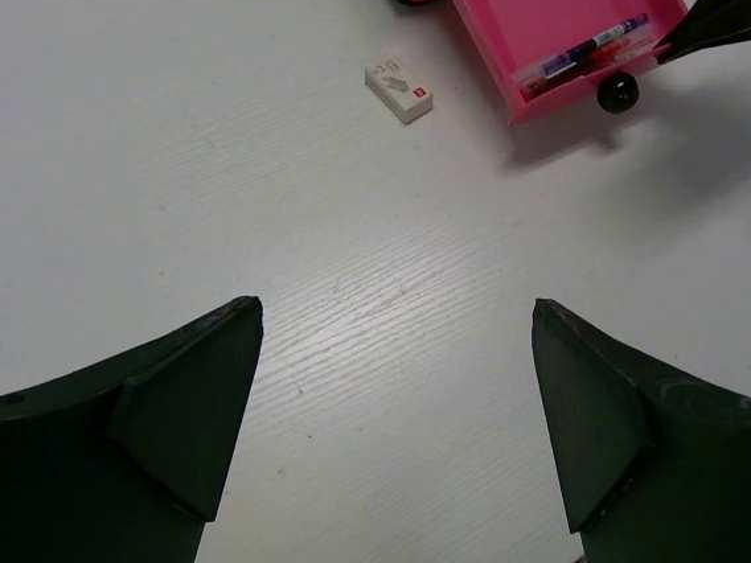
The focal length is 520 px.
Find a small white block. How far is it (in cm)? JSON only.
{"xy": [389, 79], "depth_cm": 42.3}
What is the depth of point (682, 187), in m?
0.421
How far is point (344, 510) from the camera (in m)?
0.318
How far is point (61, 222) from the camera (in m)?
0.378
